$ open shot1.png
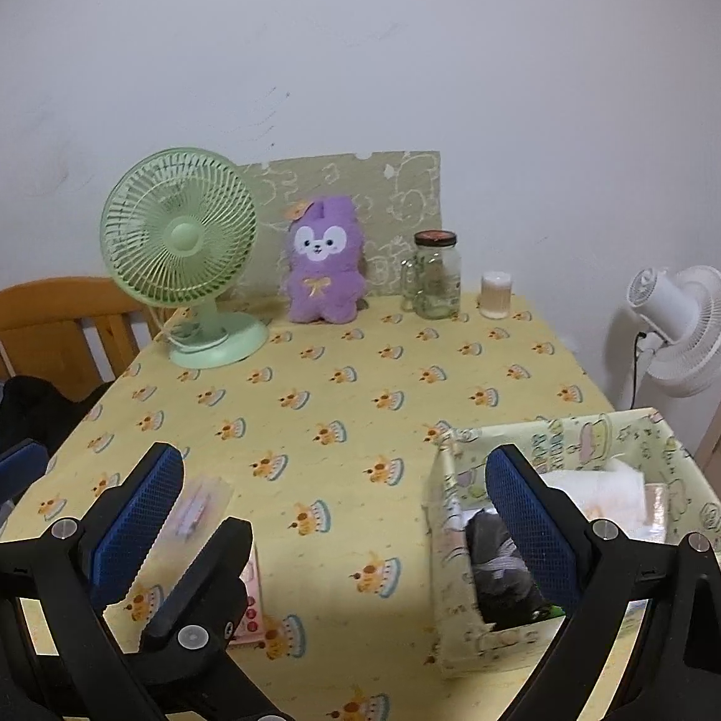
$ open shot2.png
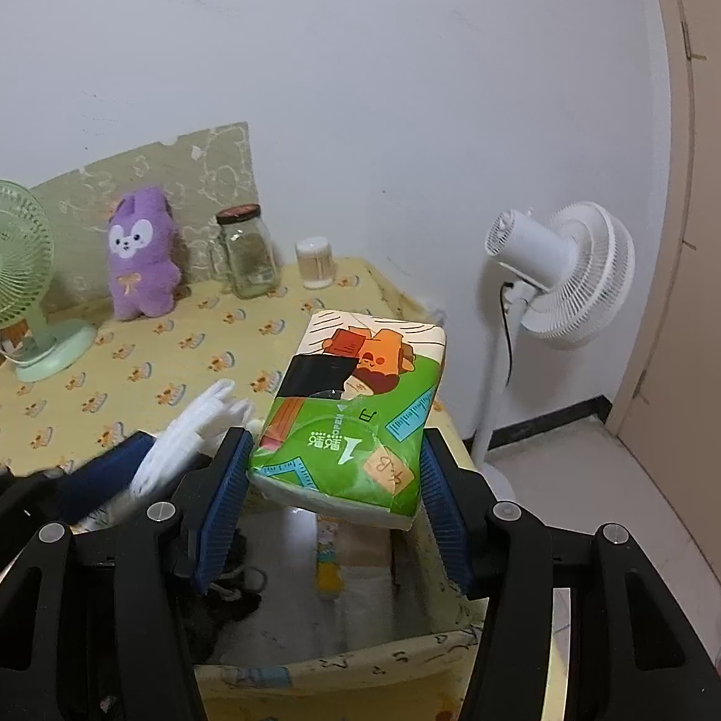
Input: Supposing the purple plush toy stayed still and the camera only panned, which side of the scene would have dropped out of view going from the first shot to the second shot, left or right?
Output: Left
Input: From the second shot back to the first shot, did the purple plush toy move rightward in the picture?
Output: Yes
